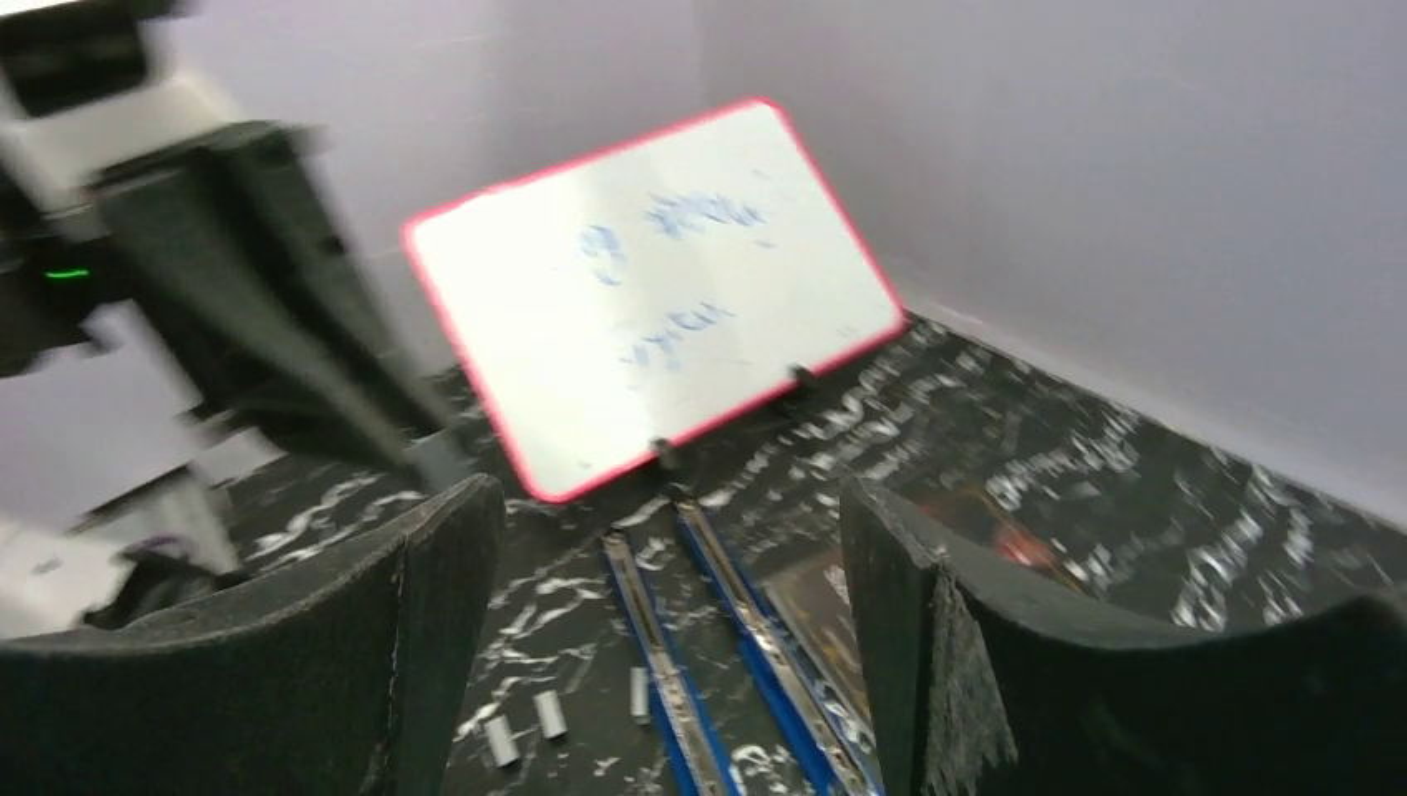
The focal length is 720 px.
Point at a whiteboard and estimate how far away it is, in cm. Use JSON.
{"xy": [652, 274], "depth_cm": 69.0}
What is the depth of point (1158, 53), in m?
0.551
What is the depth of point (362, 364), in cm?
23.3
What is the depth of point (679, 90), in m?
0.928
